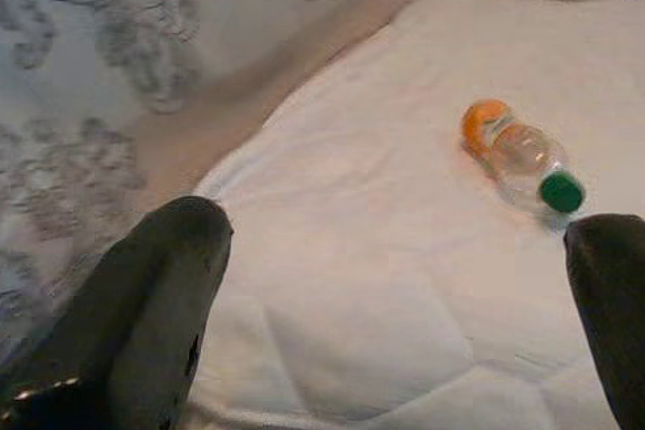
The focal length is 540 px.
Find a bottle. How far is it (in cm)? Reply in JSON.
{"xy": [528, 167], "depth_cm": 47.3}
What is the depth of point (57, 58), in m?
0.403
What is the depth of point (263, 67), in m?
0.691
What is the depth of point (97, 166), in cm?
42.5
